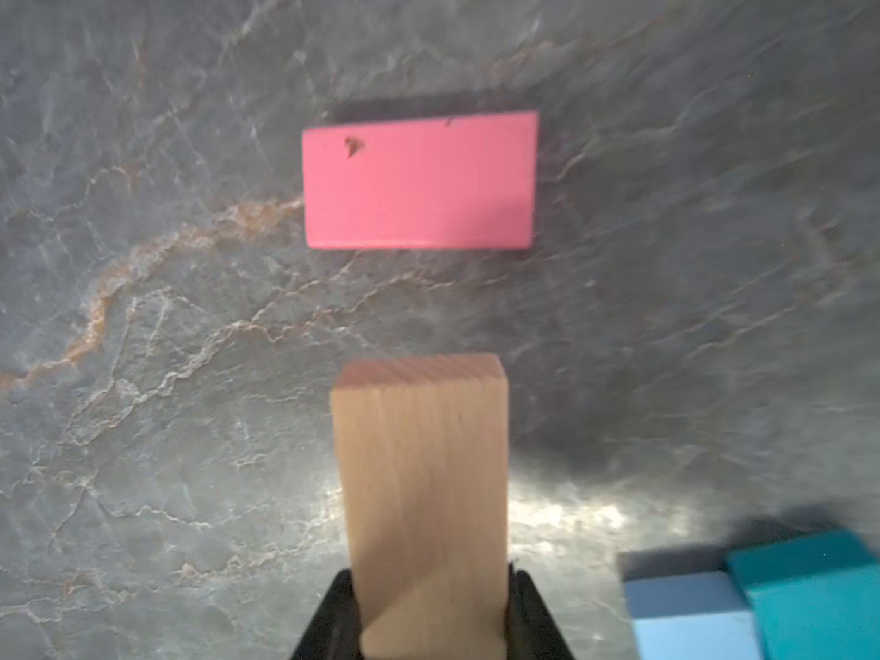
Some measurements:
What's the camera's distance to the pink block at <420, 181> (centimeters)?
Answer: 10.7
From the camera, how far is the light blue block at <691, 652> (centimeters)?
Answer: 11.4
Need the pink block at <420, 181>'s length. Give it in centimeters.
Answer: 6.0
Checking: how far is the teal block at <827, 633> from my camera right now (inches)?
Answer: 4.2
